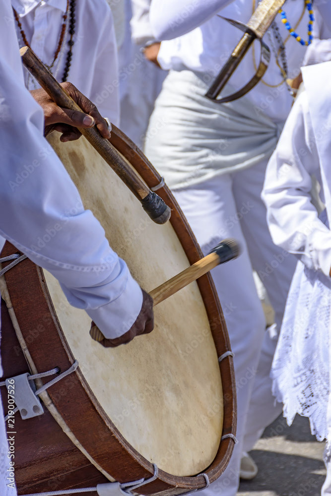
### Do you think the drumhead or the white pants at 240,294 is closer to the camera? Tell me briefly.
Pretty sure it's the drumhead.

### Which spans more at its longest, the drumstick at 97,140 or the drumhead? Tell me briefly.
The drumhead.

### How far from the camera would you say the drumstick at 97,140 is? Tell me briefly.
I'd say 133 centimetres.

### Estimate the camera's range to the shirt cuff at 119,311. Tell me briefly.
Somewhere near 120 centimetres.

